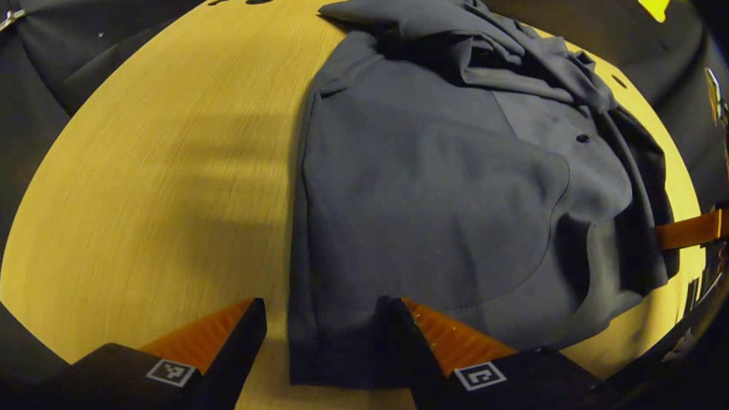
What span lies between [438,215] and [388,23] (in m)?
0.236

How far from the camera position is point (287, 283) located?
0.490 feet

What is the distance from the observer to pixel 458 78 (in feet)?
0.810

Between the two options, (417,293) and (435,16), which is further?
(435,16)

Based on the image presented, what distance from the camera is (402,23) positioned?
9.00 inches

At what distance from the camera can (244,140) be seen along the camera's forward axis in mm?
194

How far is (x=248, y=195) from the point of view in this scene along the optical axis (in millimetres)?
173

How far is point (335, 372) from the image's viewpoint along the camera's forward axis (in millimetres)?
125

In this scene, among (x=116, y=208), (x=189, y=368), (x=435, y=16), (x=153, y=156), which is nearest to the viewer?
(x=189, y=368)

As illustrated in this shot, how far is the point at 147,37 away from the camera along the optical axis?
0.369 metres

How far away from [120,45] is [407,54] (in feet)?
2.034

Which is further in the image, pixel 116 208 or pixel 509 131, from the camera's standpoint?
pixel 509 131

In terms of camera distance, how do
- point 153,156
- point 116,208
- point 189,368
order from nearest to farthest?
1. point 189,368
2. point 116,208
3. point 153,156

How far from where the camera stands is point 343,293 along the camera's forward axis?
5.80 inches

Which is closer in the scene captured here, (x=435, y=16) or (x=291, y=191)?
(x=291, y=191)

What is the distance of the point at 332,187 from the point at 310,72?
152mm

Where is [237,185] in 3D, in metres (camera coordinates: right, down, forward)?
(-0.086, -0.014, 0.176)

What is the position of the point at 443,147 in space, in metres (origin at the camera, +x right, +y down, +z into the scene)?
(0.061, -0.048, 0.203)

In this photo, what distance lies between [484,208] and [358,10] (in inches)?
11.61

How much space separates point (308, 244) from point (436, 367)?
4.13 inches

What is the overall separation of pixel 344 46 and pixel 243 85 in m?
0.120

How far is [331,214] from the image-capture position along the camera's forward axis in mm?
168

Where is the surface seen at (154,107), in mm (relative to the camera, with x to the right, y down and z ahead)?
(-208, -109, 205)
